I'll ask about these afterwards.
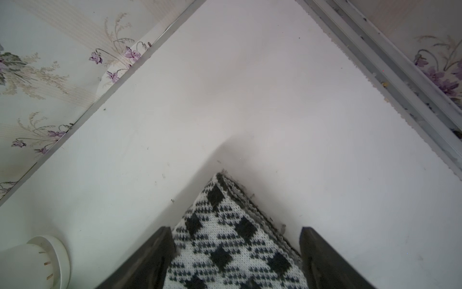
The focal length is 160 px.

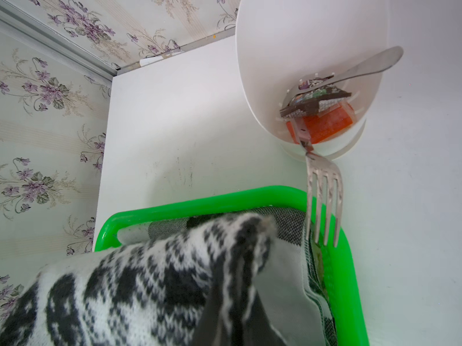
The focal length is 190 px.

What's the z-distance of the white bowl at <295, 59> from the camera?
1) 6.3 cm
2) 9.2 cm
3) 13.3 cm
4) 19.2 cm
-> 4) 19.2 cm
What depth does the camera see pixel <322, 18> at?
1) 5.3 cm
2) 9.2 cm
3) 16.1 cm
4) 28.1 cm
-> 3) 16.1 cm
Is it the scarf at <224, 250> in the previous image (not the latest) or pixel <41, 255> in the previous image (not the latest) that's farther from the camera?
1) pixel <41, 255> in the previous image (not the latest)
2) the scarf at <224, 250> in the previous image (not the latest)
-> 1) pixel <41, 255> in the previous image (not the latest)
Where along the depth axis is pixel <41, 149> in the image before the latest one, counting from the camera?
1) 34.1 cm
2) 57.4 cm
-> 1) 34.1 cm
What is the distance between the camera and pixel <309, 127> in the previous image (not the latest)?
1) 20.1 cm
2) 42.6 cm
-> 1) 20.1 cm
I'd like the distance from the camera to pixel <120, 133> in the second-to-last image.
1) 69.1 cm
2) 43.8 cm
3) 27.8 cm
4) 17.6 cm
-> 3) 27.8 cm
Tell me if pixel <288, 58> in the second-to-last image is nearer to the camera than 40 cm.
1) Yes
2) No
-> 1) Yes
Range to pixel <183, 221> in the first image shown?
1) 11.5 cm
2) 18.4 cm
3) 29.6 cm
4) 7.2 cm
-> 2) 18.4 cm
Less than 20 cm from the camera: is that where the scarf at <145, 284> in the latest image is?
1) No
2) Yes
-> 2) Yes
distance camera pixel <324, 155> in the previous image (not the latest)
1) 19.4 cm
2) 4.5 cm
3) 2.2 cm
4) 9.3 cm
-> 1) 19.4 cm
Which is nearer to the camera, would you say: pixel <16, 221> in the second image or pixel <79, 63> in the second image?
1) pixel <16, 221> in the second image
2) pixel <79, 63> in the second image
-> 1) pixel <16, 221> in the second image
